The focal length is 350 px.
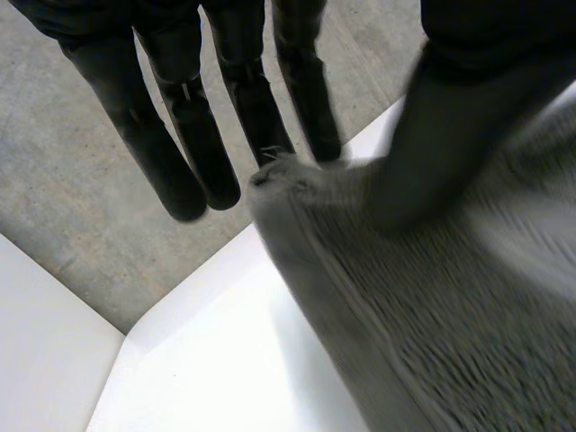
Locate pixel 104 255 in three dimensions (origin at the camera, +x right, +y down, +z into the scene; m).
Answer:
(-0.282, 0.056, 0.539)

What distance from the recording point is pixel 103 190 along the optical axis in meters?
0.516

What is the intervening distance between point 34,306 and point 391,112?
0.567m

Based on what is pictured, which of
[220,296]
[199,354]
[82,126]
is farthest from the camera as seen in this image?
[82,126]

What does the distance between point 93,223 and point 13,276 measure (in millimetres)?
118

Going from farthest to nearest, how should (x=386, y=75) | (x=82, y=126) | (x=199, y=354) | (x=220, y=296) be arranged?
(x=386, y=75)
(x=82, y=126)
(x=220, y=296)
(x=199, y=354)

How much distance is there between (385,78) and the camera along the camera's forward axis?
0.560 metres

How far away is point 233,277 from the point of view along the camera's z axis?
435 millimetres

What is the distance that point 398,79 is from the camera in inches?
22.23

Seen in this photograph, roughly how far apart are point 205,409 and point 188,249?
1.079 feet

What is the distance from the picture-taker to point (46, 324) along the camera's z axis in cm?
44.1

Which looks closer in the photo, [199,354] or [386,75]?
[199,354]

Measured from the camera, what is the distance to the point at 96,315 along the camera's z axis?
1.750ft

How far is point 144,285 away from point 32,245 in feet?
0.550

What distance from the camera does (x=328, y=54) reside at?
0.533m

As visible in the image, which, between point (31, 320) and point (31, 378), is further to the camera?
point (31, 320)

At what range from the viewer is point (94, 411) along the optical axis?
40.1cm

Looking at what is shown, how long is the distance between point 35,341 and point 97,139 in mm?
273

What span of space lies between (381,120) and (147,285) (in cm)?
45.3

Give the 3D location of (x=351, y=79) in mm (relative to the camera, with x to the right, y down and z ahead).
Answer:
(98, -218, 550)

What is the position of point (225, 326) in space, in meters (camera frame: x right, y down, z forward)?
(-0.063, 0.107, 0.352)

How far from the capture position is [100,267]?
1.778 feet
